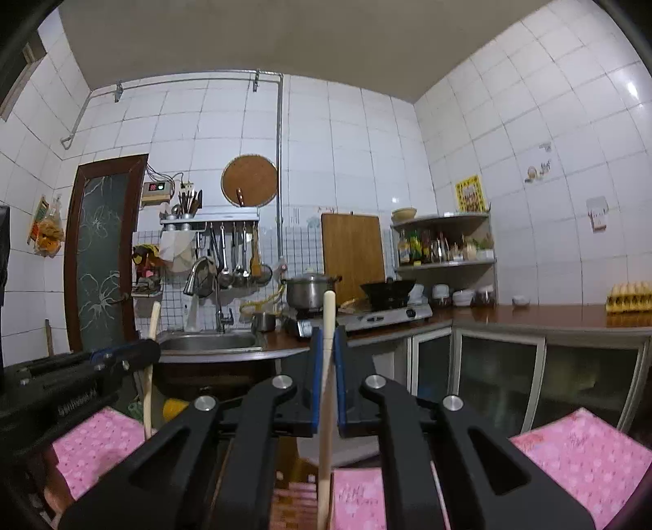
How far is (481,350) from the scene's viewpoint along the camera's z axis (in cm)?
101.9

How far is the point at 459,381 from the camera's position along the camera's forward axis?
1.13 m

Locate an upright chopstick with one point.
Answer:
(326,407)

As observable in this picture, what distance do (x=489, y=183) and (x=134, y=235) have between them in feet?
7.83

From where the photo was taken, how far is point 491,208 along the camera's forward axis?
1465mm

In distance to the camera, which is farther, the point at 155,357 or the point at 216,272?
the point at 216,272

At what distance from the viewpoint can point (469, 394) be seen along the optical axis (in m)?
1.07

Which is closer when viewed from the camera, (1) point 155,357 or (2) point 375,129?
(1) point 155,357

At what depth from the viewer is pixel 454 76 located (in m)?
1.49

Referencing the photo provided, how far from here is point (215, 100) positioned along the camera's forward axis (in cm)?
142.0

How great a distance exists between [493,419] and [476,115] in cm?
204.1

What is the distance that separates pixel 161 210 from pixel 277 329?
1.00m

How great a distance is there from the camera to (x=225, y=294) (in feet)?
4.34

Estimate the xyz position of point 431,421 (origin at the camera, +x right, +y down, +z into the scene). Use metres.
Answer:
(0.032, 0.047, 0.061)

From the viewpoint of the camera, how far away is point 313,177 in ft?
5.32

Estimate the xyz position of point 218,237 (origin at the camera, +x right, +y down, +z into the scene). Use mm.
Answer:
(-607, -171, 1317)

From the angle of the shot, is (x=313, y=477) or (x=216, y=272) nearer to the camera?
(x=313, y=477)

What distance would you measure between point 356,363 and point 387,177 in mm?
1953
